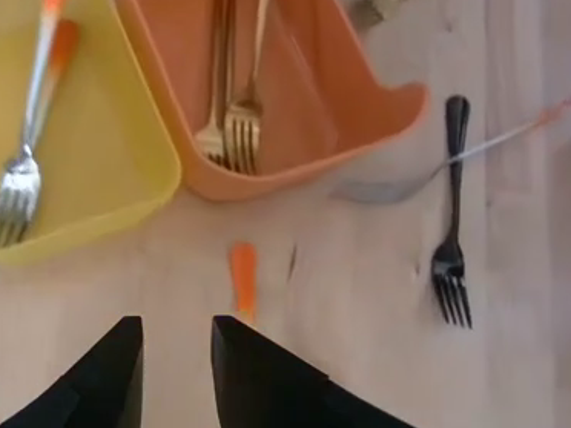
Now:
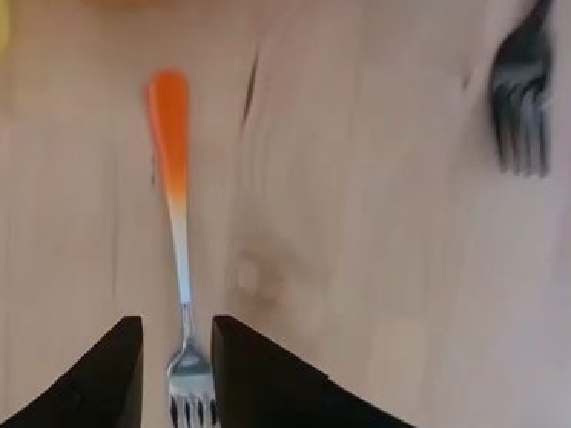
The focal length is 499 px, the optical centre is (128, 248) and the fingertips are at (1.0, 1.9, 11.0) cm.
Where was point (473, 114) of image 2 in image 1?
[425, 287]
